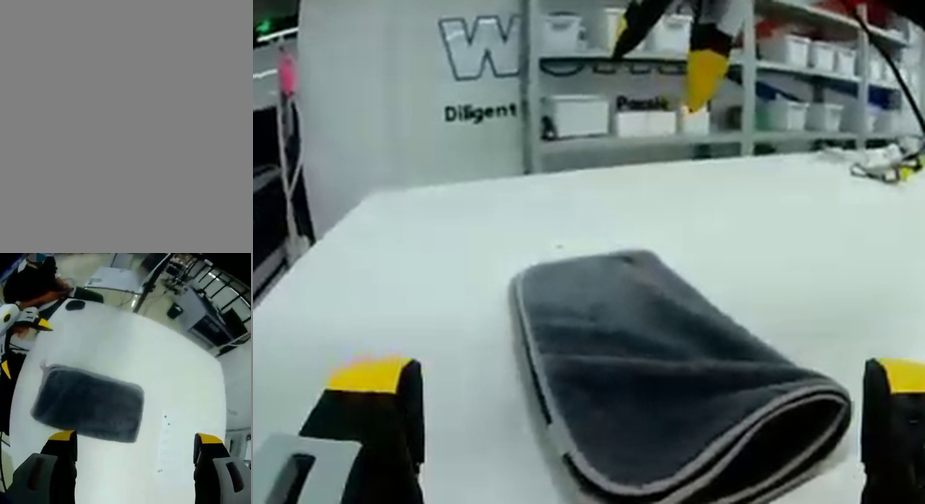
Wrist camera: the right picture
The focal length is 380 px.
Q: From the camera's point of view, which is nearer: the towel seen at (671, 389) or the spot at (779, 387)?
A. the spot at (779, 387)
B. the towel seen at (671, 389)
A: A
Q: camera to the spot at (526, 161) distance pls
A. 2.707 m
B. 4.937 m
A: A
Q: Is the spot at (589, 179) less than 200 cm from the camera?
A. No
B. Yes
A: B
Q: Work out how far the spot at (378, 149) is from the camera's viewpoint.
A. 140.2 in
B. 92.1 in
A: B
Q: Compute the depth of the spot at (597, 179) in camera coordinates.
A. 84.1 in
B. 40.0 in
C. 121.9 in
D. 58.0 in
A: B
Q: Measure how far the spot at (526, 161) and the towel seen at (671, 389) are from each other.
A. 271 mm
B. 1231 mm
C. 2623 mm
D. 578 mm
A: C
